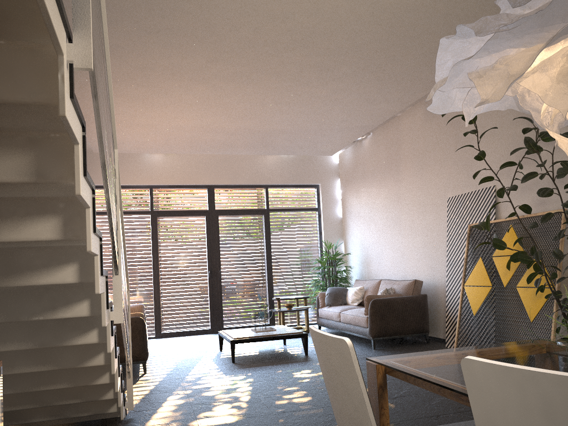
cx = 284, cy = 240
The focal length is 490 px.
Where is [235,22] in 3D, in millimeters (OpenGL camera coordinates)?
(-443, 1984, -4478)

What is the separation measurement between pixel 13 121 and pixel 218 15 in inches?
129

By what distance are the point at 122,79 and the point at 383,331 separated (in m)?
4.59

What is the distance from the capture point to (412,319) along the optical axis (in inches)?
270

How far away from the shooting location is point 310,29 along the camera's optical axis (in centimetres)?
468

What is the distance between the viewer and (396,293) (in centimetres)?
704

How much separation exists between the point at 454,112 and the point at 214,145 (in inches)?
161

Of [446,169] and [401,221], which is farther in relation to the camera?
[401,221]

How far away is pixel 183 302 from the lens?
9478 millimetres

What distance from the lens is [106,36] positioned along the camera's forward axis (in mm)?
2243

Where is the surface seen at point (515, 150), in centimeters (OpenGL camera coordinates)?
(204, 79, -433)

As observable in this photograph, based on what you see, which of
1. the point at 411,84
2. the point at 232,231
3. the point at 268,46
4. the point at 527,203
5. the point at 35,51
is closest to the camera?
the point at 35,51

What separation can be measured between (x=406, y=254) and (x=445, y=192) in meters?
1.41

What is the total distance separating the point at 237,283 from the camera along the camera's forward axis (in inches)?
386

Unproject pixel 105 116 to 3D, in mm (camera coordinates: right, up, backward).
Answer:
(-760, 524, -2088)

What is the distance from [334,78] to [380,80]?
23.8 inches

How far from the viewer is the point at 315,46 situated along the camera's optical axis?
505cm

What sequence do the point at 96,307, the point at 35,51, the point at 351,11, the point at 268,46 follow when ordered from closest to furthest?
the point at 35,51 < the point at 96,307 < the point at 351,11 < the point at 268,46

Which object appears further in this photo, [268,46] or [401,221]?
[401,221]

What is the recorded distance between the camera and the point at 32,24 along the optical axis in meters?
1.28

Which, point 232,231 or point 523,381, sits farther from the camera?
point 232,231

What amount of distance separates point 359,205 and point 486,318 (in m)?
4.28

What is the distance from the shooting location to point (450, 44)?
165 cm
